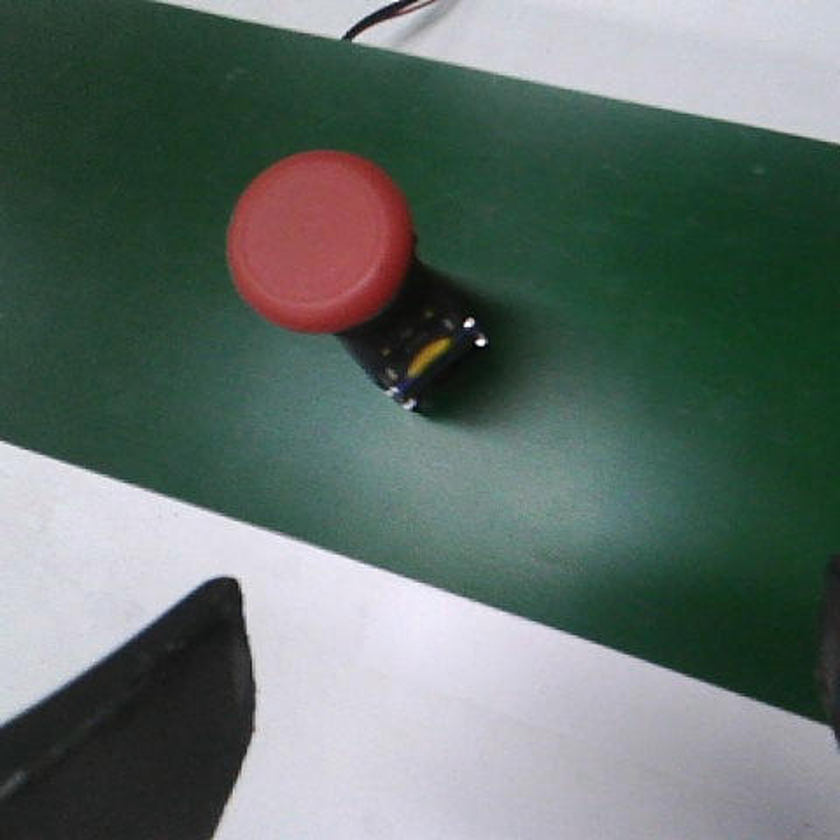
What's the camera's distance to the red button (centimeters)? Number only.
16.1
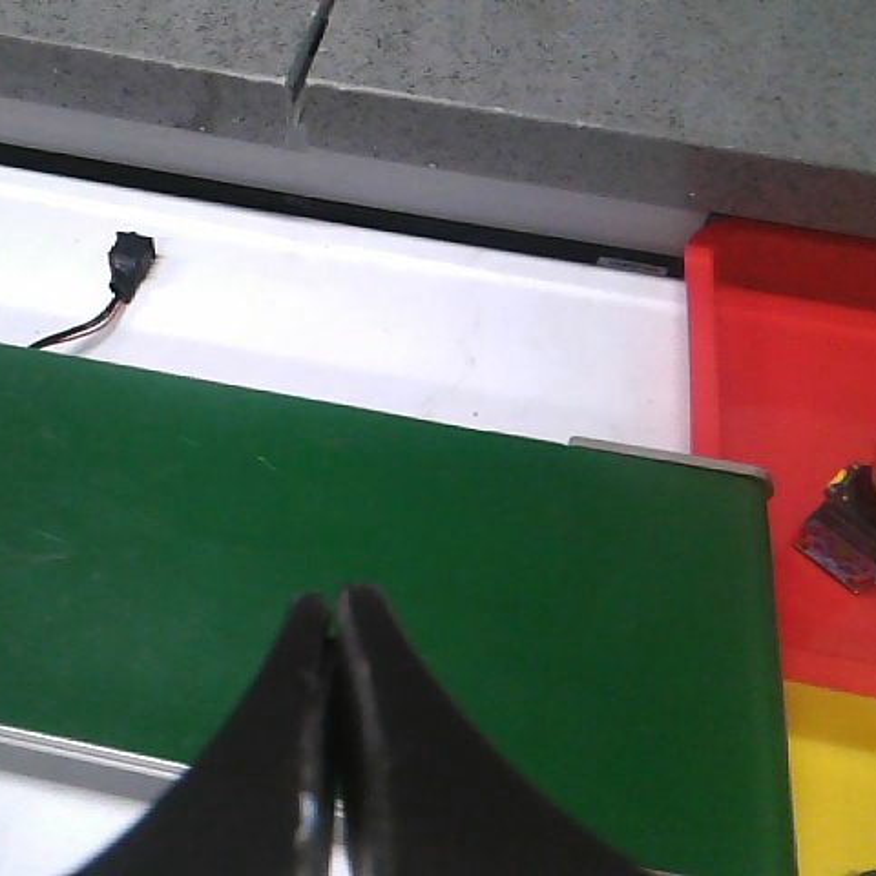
What's the camera's distance to the yellow tray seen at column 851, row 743 (centimeters)? Number only.
35.8
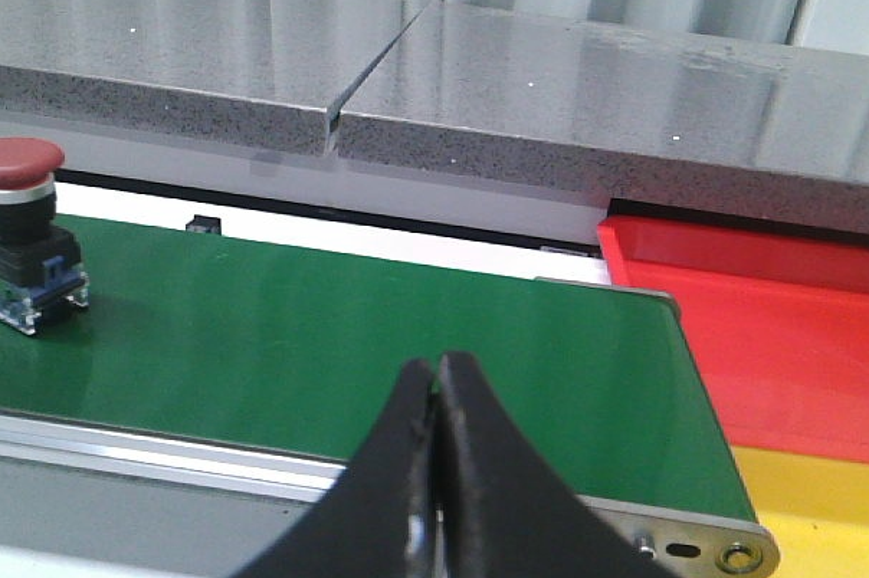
What's the camera's distance to the red button (centimeters)? Number only.
26.8
